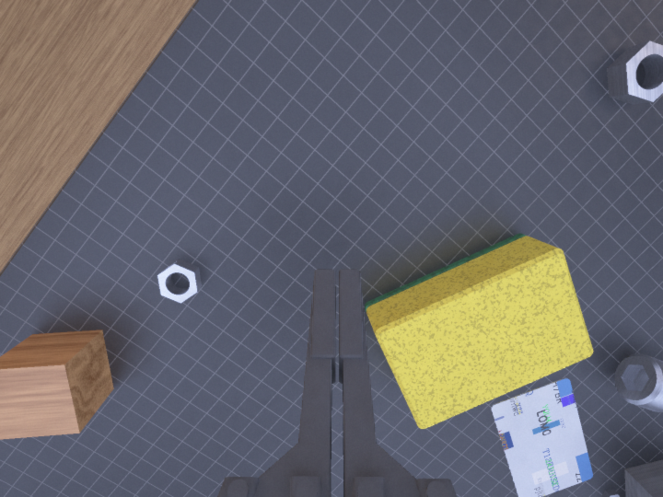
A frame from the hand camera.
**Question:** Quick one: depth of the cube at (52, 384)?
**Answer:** 195 mm.

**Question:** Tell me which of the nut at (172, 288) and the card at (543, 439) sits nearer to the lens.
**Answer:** The closer one is the nut.

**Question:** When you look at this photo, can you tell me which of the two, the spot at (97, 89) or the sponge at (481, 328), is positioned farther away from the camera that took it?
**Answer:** The spot at (97, 89) is the farther one.

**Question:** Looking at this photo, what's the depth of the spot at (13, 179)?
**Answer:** It's 766 mm away.

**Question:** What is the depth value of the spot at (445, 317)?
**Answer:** It's about 202 mm away.

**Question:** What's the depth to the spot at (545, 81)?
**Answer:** 215 mm, roughly.

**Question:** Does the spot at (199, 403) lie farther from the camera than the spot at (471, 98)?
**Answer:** yes

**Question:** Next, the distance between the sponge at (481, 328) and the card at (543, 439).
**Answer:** I get 129 mm.

